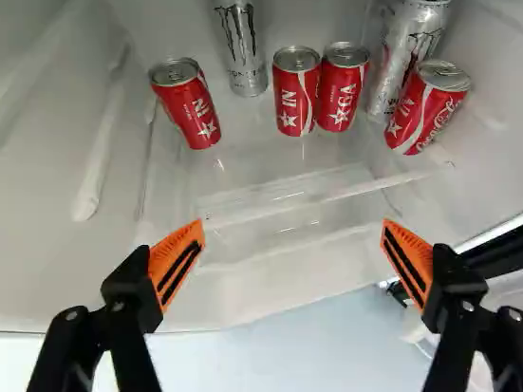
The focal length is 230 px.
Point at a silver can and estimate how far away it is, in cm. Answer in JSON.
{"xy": [235, 22], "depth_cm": 28.4}
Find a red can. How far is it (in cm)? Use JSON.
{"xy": [438, 85], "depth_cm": 22.6}
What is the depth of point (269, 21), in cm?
34.7
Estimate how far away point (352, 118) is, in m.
0.318
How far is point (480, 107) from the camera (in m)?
0.243
